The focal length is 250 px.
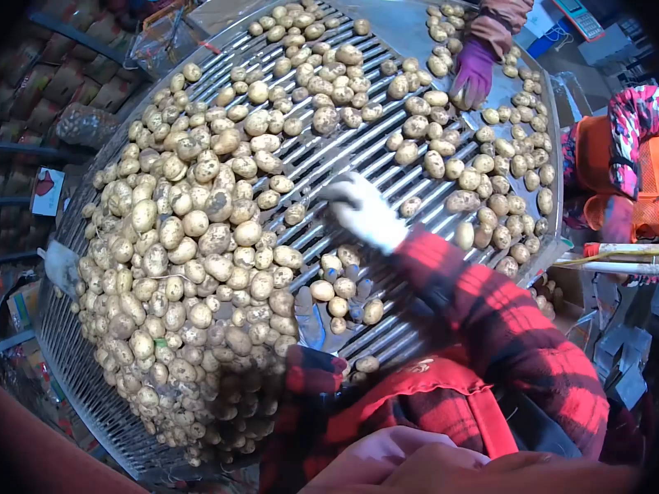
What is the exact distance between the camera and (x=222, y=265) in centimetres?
40.2

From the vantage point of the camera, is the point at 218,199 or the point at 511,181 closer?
the point at 218,199

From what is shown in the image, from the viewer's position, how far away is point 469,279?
12.80 inches

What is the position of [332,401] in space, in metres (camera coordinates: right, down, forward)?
(0.005, 0.264, 0.373)

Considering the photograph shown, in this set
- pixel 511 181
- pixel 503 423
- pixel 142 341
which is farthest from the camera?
pixel 511 181

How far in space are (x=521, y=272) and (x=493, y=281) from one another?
24.2 centimetres

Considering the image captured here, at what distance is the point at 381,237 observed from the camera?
14.93 inches

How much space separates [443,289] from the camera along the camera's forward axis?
1.142 feet

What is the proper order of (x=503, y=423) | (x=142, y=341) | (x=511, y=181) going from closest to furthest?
1. (x=503, y=423)
2. (x=142, y=341)
3. (x=511, y=181)

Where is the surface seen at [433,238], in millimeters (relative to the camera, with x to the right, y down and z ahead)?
(161, -13, 369)

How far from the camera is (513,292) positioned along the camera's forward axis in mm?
289

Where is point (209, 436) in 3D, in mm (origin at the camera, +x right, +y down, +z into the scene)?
(-290, 455, 429)

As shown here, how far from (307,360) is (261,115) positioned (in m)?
0.460

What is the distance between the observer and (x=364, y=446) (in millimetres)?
132

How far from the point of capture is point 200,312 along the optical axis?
0.397 m

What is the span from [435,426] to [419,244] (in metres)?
0.255

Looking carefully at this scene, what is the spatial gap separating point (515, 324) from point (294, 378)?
13.40 inches

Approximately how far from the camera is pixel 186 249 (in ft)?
1.285

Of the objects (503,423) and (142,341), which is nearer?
(503,423)

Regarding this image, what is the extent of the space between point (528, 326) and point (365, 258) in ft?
1.129

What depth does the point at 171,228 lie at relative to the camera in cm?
35.0

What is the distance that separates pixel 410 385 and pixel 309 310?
20.1 centimetres
